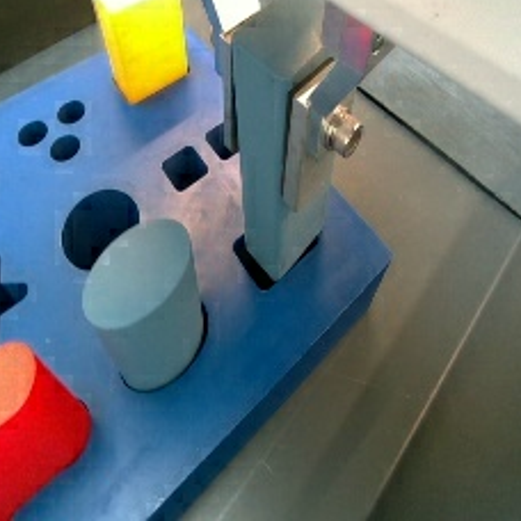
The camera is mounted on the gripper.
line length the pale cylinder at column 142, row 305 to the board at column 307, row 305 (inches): 3.5
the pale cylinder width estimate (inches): 1.8
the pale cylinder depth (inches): 5.0
